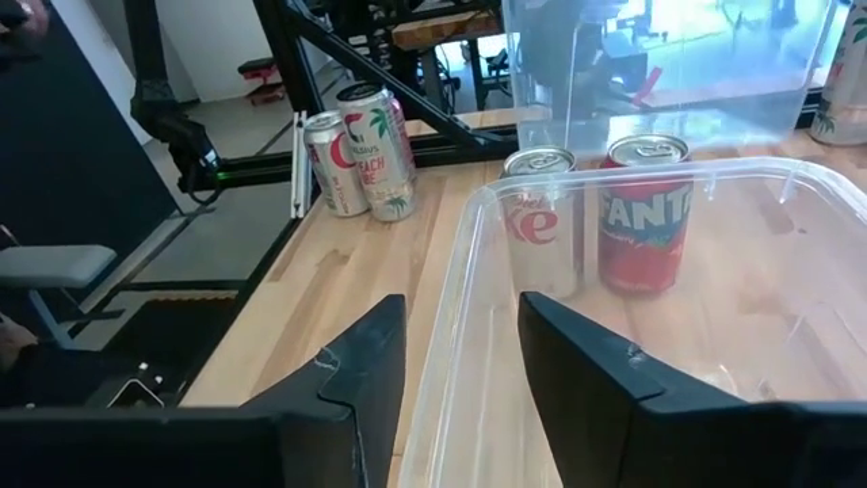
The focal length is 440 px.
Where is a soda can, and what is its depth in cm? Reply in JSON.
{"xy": [366, 106], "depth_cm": 45.6}
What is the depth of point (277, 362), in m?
0.393
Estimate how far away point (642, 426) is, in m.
0.061
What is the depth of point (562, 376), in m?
0.088
